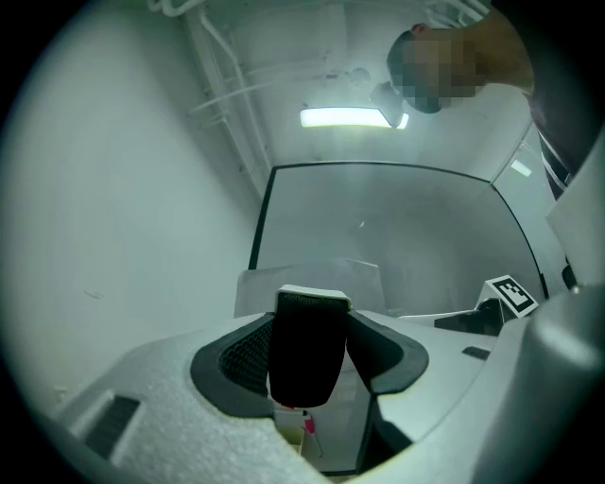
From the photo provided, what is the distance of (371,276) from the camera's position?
0.24 meters

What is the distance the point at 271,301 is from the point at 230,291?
76.25 inches

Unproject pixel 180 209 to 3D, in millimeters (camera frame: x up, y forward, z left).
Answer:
(319, 1117, 1225)

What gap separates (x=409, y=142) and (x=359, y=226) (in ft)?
8.76

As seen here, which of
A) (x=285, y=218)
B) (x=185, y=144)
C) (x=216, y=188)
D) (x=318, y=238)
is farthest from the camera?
(x=216, y=188)

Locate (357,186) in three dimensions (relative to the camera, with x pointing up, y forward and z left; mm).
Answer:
(171, 409, -161)

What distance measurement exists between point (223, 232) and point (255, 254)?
180.0 centimetres

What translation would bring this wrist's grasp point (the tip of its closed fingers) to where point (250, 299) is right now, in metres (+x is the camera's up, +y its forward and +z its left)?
(-0.060, 0.152, 0.116)

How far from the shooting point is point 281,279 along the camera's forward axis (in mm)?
271

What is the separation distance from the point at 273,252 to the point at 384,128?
8.303 ft

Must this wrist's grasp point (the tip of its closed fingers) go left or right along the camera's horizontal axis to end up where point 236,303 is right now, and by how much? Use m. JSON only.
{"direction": "left", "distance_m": 0.146}

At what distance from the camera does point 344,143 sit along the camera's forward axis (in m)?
1.92

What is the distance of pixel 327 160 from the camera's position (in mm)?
2180

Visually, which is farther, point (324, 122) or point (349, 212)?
point (324, 122)

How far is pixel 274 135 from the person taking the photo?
1.84 metres

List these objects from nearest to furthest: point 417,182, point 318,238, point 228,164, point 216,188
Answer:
point 318,238, point 417,182, point 216,188, point 228,164

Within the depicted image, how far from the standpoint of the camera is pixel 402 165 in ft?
1.51

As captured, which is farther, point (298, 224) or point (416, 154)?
point (416, 154)

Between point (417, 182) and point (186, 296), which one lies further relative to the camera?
point (186, 296)

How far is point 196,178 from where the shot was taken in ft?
4.24

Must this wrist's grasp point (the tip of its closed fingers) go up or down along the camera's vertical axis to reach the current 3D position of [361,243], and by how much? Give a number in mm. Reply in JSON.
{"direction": "up", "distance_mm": 50}

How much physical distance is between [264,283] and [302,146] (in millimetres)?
2343

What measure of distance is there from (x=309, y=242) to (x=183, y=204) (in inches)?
60.47

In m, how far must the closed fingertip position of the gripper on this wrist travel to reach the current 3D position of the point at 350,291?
0.15

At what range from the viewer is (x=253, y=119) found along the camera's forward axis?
145.0cm

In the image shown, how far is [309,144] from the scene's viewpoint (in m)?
1.96

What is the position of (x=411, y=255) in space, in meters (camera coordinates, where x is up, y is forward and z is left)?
(-0.032, 0.283, -0.244)
